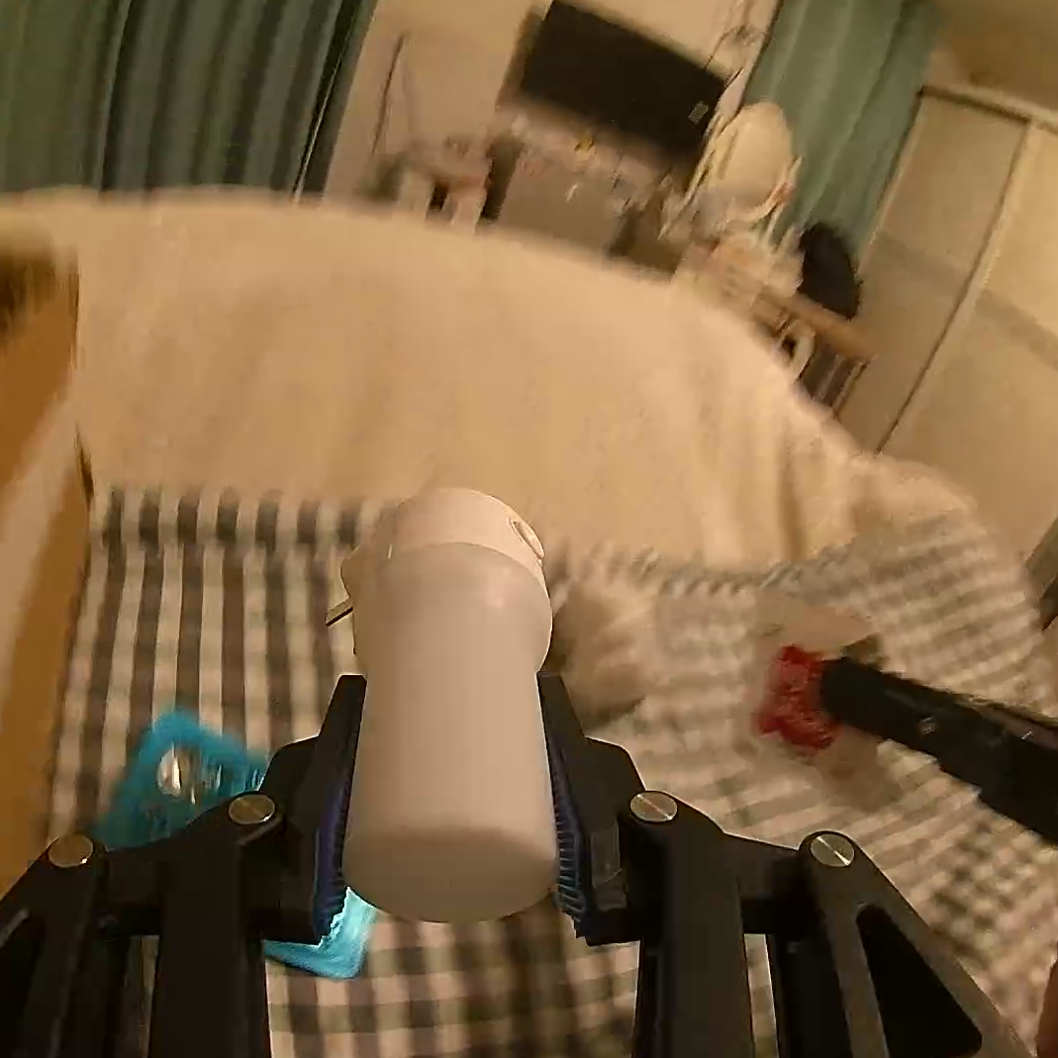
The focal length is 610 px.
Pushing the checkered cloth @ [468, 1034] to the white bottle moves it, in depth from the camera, closer
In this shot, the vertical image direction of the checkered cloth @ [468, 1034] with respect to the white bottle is down.
